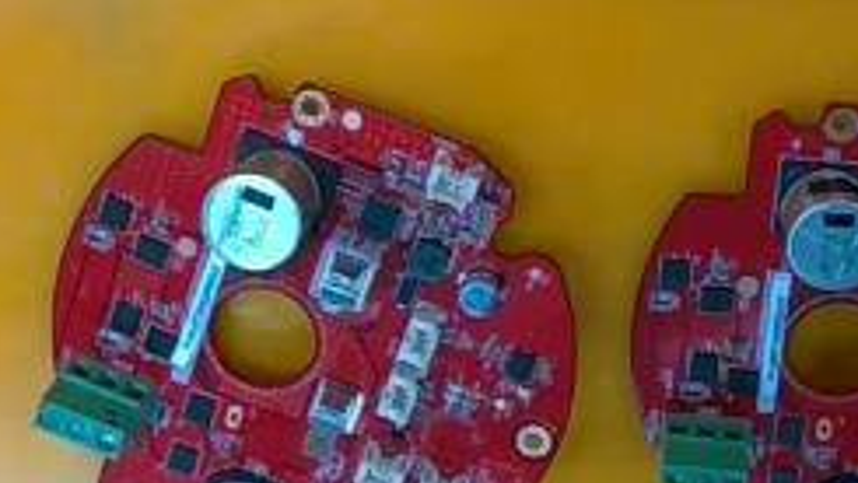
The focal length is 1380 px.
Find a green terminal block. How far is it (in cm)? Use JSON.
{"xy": [89, 407], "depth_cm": 23.7}
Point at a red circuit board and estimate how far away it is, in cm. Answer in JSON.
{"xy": [492, 407], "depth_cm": 23.9}
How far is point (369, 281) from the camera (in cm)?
23.2
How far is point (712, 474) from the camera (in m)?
0.250
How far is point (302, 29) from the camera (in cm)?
22.7
